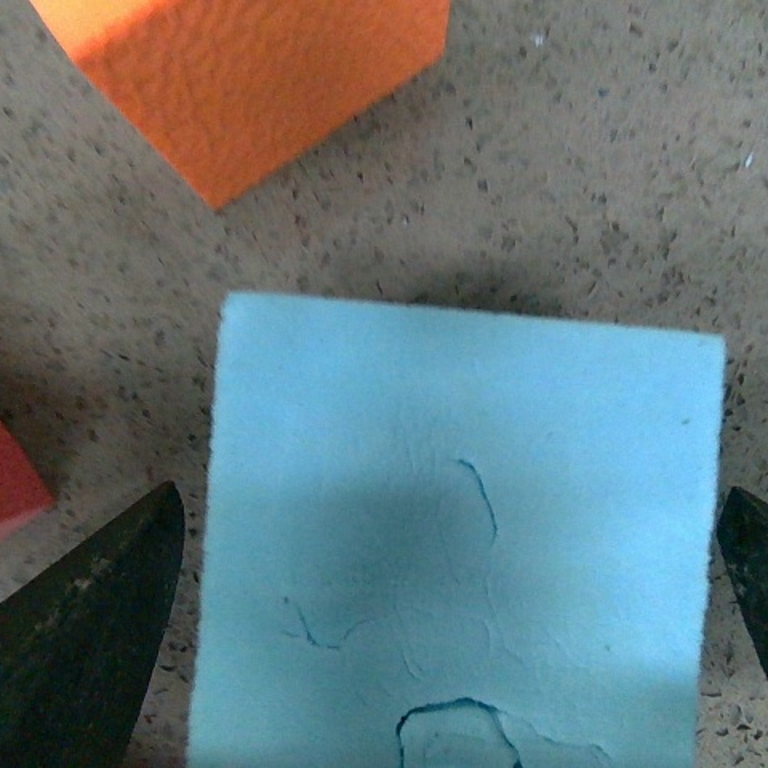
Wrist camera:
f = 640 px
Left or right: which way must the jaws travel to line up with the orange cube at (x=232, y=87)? left
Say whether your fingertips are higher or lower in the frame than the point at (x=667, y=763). higher
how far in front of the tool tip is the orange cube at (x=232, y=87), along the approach 0.029 m
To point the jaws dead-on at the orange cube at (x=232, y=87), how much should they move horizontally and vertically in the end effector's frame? left 0.034 m / up 0.059 m
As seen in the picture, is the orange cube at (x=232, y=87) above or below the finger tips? above
